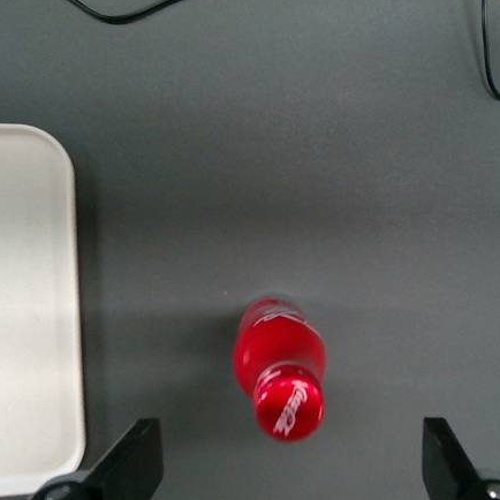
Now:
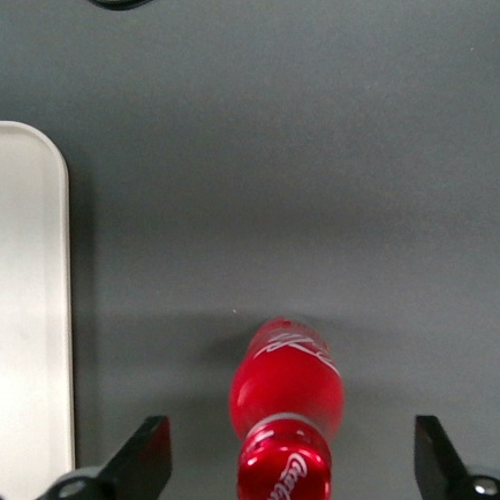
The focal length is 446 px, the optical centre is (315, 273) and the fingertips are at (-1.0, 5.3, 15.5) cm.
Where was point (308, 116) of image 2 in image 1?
[288, 122]
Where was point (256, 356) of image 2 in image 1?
[254, 325]
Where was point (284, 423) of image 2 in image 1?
[285, 366]
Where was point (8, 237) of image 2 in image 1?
[19, 228]
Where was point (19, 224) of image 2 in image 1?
[28, 216]
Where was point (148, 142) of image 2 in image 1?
[145, 143]
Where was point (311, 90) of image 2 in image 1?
[291, 99]
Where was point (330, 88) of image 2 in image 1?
[307, 97]
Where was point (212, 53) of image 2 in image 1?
[202, 65]
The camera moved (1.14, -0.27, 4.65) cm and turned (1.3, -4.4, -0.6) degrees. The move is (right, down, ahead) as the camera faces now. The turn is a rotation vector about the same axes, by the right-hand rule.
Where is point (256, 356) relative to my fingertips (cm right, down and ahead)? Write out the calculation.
Match in image 1: (254, 325)
Lens distortion: small
With the camera's turn undone = (254, 325) rotated by (-1.3, 4.4, 0.6) degrees = (288, 334)
Shift in x = 288 − 256 = 32 px
Pixels from centre = 288 − 315 = -27 px
Depth = (focal length × move right − pixels from centre × move ahead) ÷ shift = (446 × 1.14 − (-27) × 4.65) ÷ 32 = (508.44 − (-125.55)) ÷ 32 = 633.99 ÷ 32 = 19.8 cm
Right of the camera = (x − centre x) × depth ÷ focal length = (256 − 315) × 19.8 ÷ 446 = -2.6 cm
Down from the camera = (y − centre y) × depth ÷ focal length = (356 − 273) × 19.8 ÷ 446 = 3.7 cm
From the fingertips = (right, down, depth) − fingertips = (-2.6, 3.7, 19.8) − (-1.0, 5.3, 15.5) = (-1.6, -1.6, 4.3) cm
Between the fingers? no
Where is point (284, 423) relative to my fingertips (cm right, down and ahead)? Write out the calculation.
Match in image 1: (285, 366)
Lens distortion: small
With the camera's turn undone = (285, 366) rotated by (-1.3, 4.4, 0.6) degrees = (318, 376)
Shift in y = 376 − 423 = -47 px
Pixels from centre = 376 − 273 = 103 px
Depth = (focal length × move down − pixels from centre × move ahead) ÷ shift = (446 × (-0.27) − 103 × 4.65) ÷ (-47) = (-120.42 − 478.95) ÷ (-47) = -599.37 ÷ (-47) = 12.8 cm
Right of the camera = (x − centre x) × depth ÷ focal length = (284 − 315) × 12.8 ÷ 446 = -0.9 cm
Down from the camera = (y − centre y) × depth ÷ focal length = (423 − 273) × 12.8 ÷ 446 = 4.3 cm
From the fingertips = (right, down, depth) − fingertips = (-0.9, 4.3, 12.8) − (-1.0, 5.3, 15.5) = (0.1, -1.0, -2.7) cm
Between the fingers? maybe
